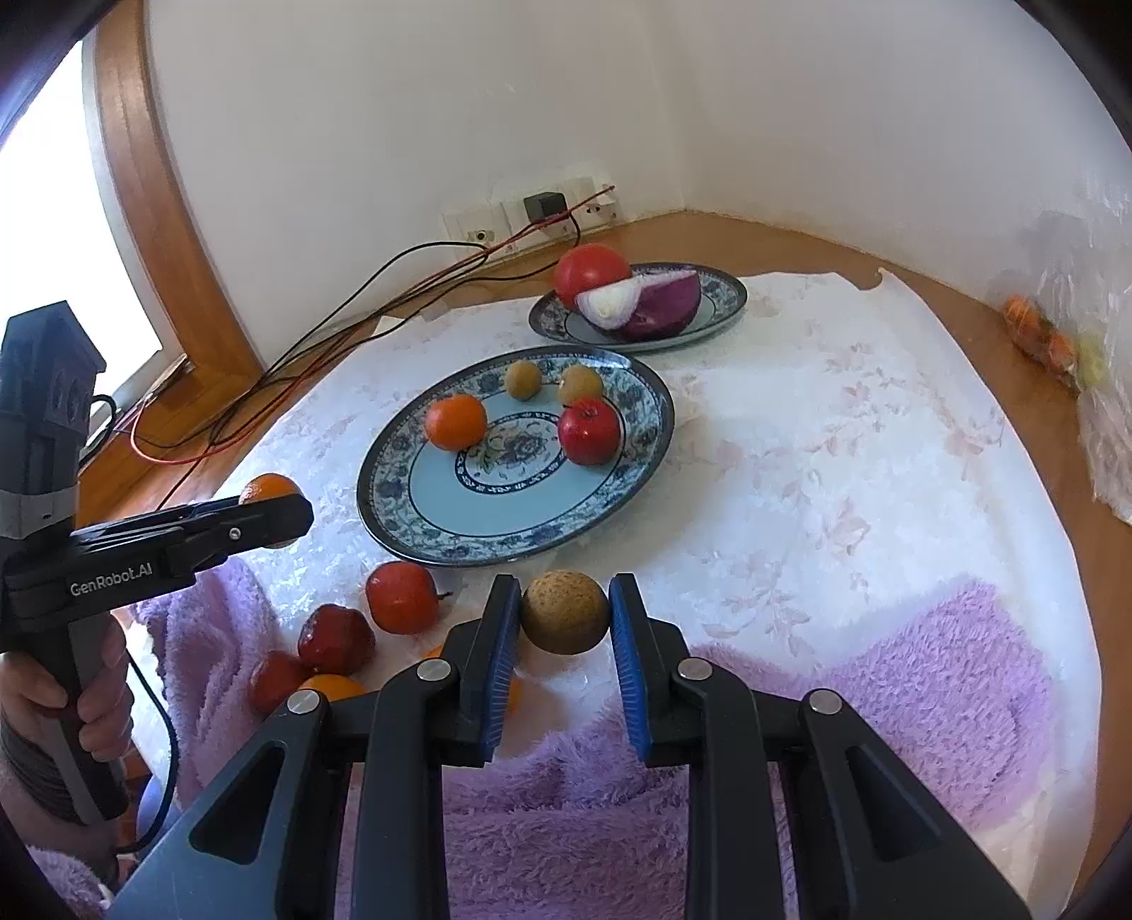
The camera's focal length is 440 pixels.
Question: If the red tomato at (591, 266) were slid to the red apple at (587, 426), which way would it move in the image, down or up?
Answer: down

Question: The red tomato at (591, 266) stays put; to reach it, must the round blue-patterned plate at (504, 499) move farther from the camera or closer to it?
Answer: farther

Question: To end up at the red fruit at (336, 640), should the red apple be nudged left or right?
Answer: left

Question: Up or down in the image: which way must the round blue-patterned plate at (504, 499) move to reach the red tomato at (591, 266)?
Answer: up

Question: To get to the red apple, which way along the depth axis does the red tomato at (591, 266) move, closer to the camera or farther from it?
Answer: closer

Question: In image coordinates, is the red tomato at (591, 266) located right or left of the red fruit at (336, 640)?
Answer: right

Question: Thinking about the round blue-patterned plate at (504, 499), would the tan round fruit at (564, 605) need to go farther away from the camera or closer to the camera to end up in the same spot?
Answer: farther

